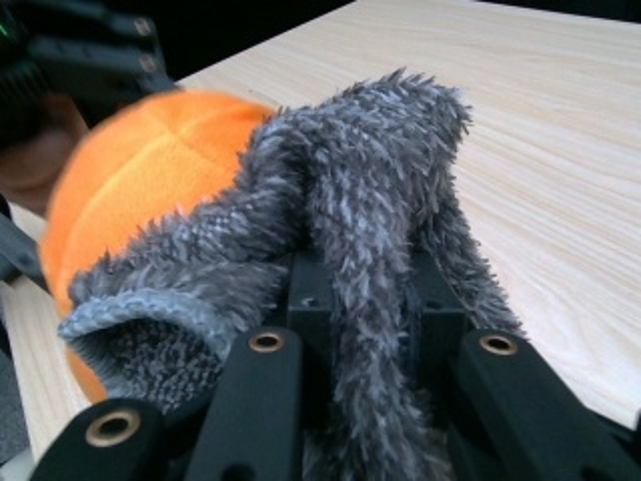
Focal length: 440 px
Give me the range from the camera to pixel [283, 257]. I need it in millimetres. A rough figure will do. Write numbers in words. Ninety-five millimetres
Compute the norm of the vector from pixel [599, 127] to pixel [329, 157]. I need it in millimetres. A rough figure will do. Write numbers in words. Three hundred nineteen millimetres
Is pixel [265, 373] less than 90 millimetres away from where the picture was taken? Yes
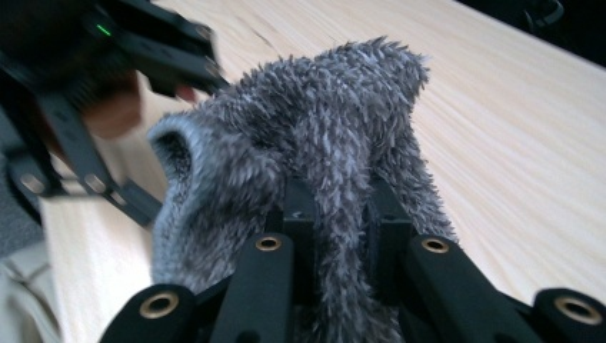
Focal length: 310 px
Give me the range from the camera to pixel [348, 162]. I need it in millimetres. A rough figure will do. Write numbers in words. Eighty-four millimetres
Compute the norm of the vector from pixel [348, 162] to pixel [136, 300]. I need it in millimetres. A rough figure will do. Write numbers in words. Fifty-seven millimetres
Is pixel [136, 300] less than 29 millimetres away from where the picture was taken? No
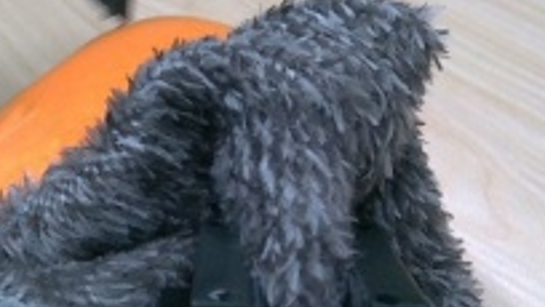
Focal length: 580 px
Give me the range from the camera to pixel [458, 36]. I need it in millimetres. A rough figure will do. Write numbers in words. Two hundred ninety-five millimetres
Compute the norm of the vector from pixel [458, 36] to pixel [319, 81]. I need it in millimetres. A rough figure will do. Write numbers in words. Two hundred twenty-eight millimetres
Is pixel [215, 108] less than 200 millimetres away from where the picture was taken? Yes
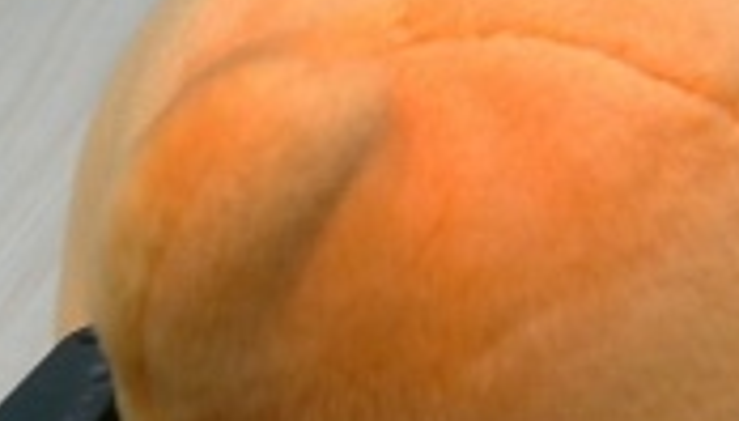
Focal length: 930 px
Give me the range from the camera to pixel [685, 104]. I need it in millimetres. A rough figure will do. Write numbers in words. Sixty-seven millimetres
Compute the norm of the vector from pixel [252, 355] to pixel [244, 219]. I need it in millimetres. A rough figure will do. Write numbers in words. Ten millimetres
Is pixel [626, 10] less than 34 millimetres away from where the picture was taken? No
